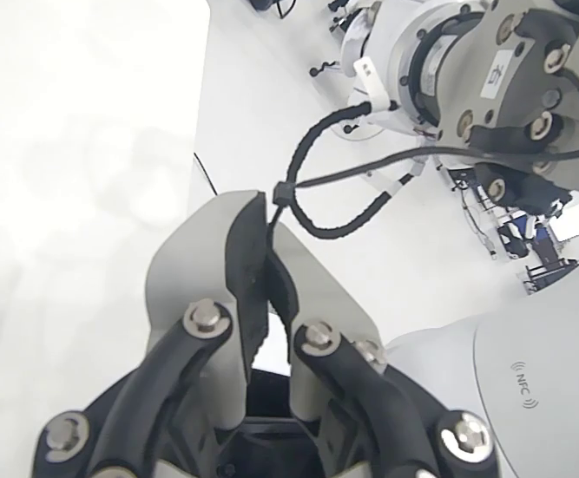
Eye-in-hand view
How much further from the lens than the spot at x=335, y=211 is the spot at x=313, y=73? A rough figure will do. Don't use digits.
Fifty-six centimetres
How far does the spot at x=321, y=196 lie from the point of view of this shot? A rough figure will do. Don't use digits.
Two hundred forty-six centimetres
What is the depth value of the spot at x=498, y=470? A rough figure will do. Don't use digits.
Seven centimetres
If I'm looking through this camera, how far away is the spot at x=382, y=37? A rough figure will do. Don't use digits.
Twenty-six centimetres
